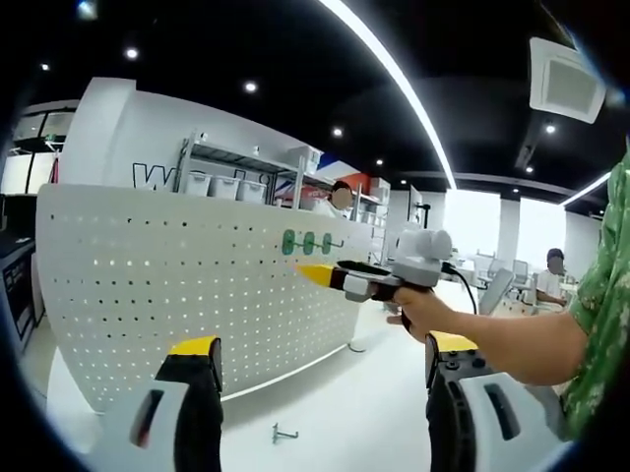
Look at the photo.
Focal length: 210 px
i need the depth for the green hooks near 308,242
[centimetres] ~39.8 centimetres
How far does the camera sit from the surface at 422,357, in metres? ~0.509 metres
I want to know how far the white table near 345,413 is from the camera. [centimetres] ~30.2 centimetres
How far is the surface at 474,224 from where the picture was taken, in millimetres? ~4661 millimetres
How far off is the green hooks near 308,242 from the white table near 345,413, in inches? ~14.1 inches
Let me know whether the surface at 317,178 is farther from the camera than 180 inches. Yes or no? No
